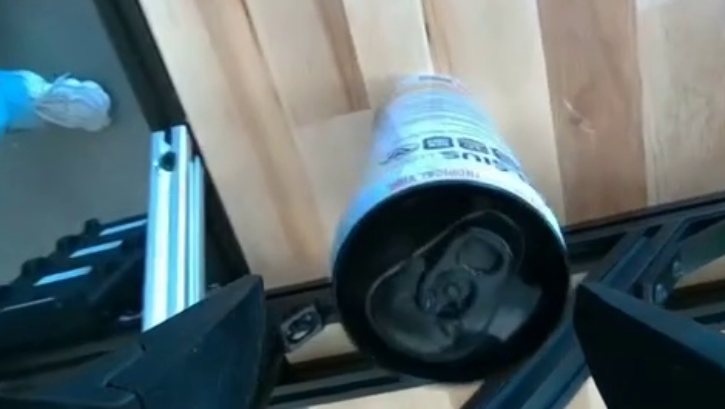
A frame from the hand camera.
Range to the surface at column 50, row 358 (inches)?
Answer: 13 in.
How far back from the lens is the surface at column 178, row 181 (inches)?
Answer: 10 in.
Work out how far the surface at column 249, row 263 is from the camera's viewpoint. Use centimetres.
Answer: 29 cm.
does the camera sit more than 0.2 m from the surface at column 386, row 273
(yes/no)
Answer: No.
